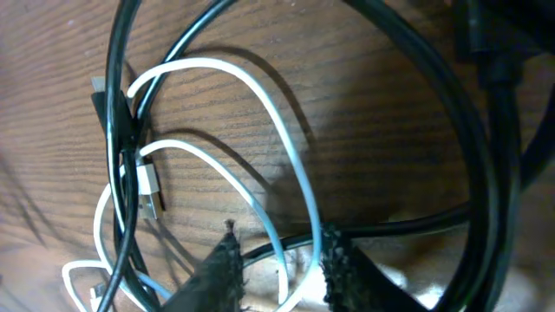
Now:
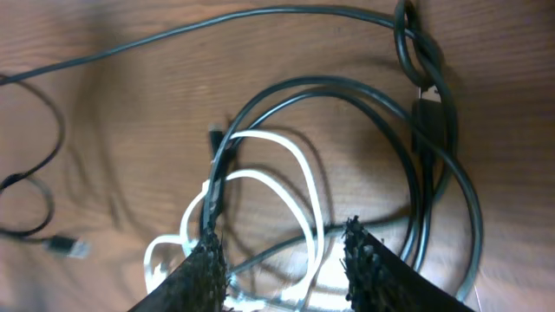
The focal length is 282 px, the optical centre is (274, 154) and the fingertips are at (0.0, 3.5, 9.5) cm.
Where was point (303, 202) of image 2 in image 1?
[263, 185]
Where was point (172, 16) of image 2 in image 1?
out of view
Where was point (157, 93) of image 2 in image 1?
[18, 47]
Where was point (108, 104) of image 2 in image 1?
out of view
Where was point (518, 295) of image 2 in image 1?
out of view
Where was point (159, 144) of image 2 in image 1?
[45, 124]
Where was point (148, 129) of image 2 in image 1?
[26, 105]
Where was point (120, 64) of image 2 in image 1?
out of view
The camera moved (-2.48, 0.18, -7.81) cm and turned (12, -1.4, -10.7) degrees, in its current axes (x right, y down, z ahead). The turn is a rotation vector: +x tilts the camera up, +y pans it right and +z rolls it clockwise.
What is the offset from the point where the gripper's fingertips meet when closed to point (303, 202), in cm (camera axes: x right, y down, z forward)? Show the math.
Same point in image 1: (263, 185)
Lens distortion: small
With the camera's turn undone = (263, 185) rotated by (-12, 1.4, 10.7) degrees = (258, 245)
Shift in x = 258 − 303 = -45 px
Pixels from centre = 258 − 274 = -16 px
Depth = (focal length × move right − pixels from centre × move ahead) ÷ shift = (282 × (-2.48) − (-16) × (-7.81)) ÷ (-45) = (-699.36 − 124.96) ÷ (-45) = -824.32 ÷ (-45) = 18.3 cm
Right of the camera = (x − centre x) × depth ÷ focal length = (303 − 274) × 18.3 ÷ 282 = 1.9 cm
Down from the camera = (y − centre y) × depth ÷ focal length = (202 − 154) × 18.3 ÷ 282 = 3.1 cm
Offset = (right, down, depth) − fingertips = (1.9, 3.1, 18.3) − (0.0, 3.5, 9.5) = (1.9, -0.4, 8.8) cm
Between the fingers? no
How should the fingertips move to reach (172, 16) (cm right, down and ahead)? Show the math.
Same point in image 1: out of view, so can't triangulate
Estimated depth ≈ 24.6 cm
Right of the camera ≈ -9.1 cm
Down from the camera ≈ -12.2 cm
Offset = (right, down, depth) − fingertips = (-9.1, -12.2, 24.6) − (0.0, 3.5, 9.5) = (-9.1, -15.7, 15.1) cm
Between the fingers? no
